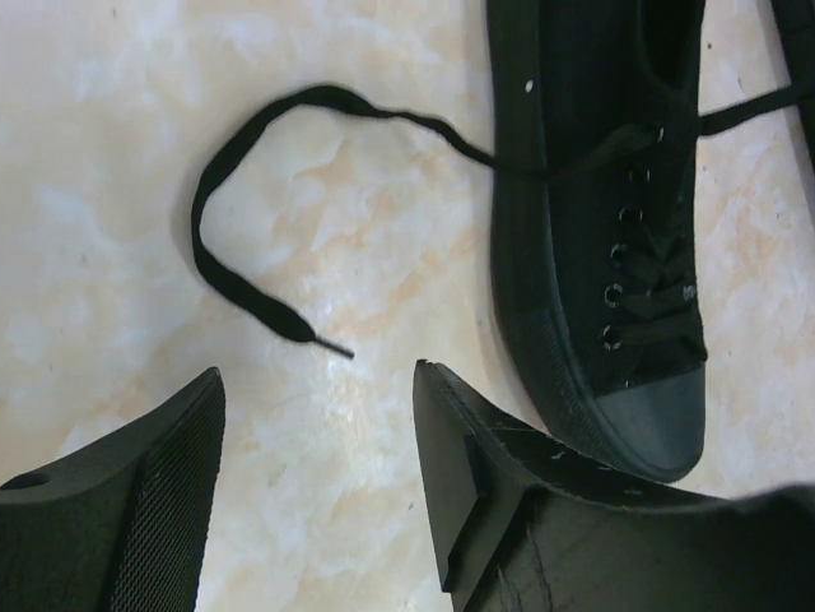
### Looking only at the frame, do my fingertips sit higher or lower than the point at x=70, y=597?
Higher.

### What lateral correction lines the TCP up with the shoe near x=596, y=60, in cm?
10.2 cm right.

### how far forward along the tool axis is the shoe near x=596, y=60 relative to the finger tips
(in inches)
~4.8 in.

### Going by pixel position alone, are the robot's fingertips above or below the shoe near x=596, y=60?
Below.

